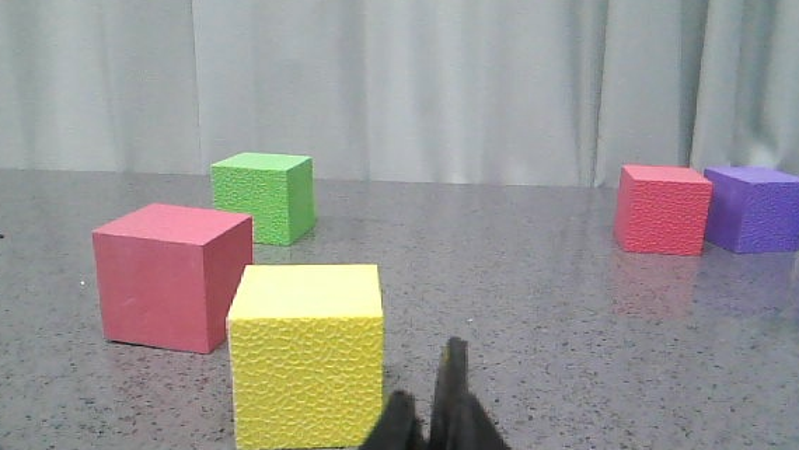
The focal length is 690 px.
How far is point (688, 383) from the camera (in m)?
0.353
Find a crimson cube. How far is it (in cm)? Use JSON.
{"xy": [171, 276], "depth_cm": 35.0}
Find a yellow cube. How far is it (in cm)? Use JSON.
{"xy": [306, 353], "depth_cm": 27.1}
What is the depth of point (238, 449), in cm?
28.2
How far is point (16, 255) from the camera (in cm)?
49.5
